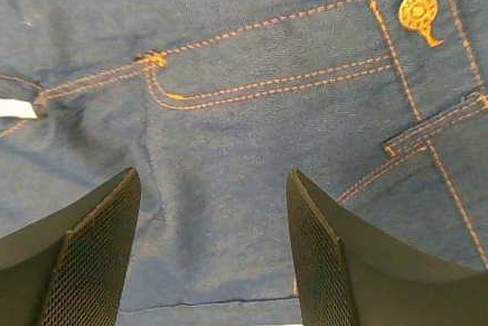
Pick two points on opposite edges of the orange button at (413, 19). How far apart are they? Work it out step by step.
True size ≈ 2.0 cm
Opposite edges: (399, 21), (435, 18)
Size in pixels = √((435 - 399)² + (21 - 18)²) = 36 px
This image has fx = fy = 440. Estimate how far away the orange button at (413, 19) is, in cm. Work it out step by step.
Depth = focal length · true size / size in pixels = 440 · 2.0 / 36 = 24.4 cm
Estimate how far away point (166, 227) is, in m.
0.32
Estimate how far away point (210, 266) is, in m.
0.34
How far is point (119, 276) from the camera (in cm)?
12.2
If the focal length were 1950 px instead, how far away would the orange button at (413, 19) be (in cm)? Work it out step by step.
Depth = focal length · true size / size in pixels = 1950 · 2.0 / 36 = 108.3 cm
